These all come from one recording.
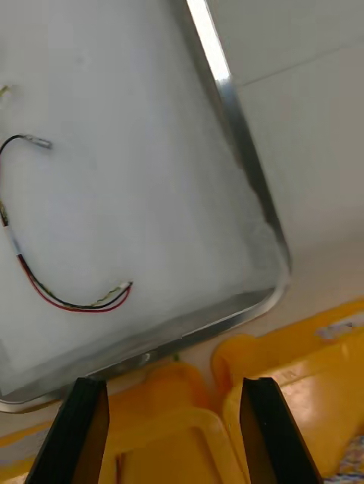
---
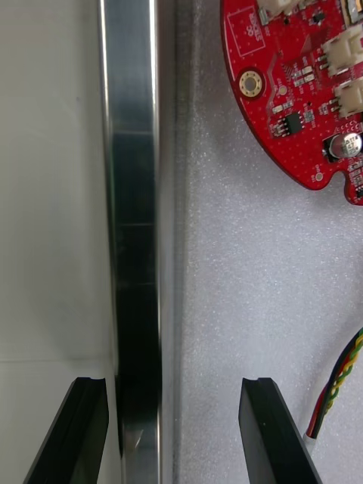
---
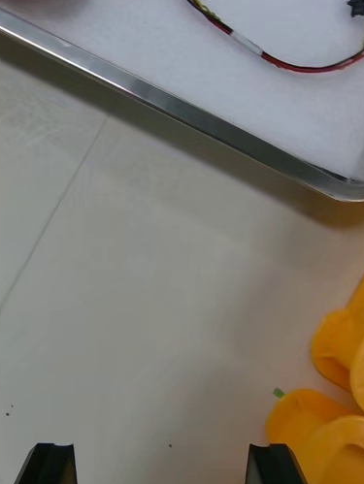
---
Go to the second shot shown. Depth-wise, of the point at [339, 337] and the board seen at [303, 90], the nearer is the board seen at [303, 90].
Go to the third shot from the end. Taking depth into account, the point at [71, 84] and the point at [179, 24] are 9 cm apart.
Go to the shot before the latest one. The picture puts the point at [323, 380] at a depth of 12 cm.
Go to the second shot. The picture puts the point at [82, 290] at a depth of 10 cm.
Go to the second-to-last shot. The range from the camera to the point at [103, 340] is 11 cm.
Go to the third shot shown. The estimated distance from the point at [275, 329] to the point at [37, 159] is 19 cm.
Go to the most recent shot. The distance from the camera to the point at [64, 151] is 25 cm.
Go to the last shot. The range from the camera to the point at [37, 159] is 24 cm.
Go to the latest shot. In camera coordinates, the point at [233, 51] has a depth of 26 cm.
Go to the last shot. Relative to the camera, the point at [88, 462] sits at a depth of 24 cm.
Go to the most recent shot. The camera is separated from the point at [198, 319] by 25 cm.
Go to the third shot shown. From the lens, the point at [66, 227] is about 24 cm away.
